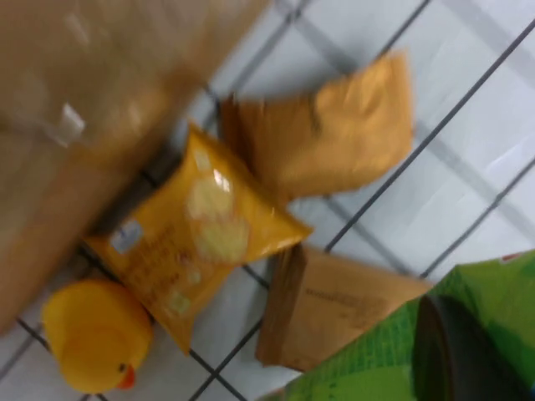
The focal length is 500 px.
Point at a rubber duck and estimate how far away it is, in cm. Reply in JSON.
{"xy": [96, 347], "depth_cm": 22.1}
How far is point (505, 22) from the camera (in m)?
0.226
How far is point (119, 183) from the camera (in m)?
0.224
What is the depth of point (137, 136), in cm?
19.1
